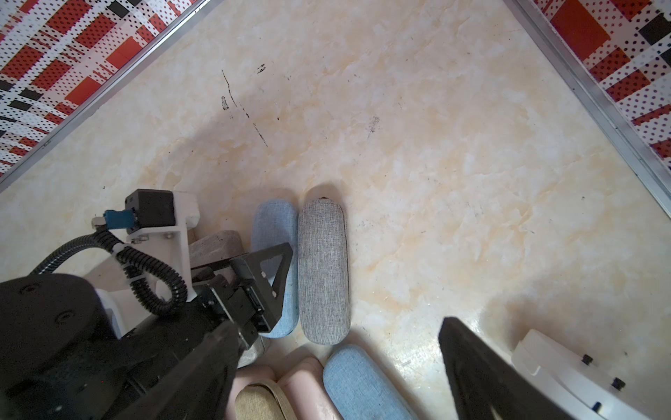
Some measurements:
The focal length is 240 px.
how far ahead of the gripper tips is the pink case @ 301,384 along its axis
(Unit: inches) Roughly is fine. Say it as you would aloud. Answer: Four inches
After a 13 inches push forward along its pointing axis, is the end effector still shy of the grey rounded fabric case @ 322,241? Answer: No
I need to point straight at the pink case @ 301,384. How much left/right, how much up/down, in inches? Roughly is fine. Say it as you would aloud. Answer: Left by two inches, down by eight inches
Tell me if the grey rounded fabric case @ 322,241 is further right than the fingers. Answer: No
